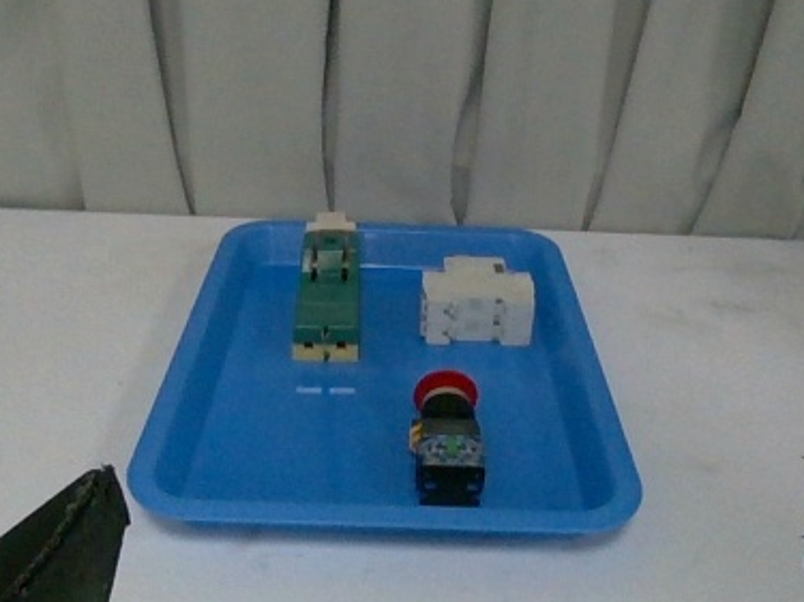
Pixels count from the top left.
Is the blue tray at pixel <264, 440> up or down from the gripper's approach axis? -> Down
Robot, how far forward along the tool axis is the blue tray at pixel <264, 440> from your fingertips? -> 31.6 cm
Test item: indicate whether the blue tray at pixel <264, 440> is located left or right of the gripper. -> Left
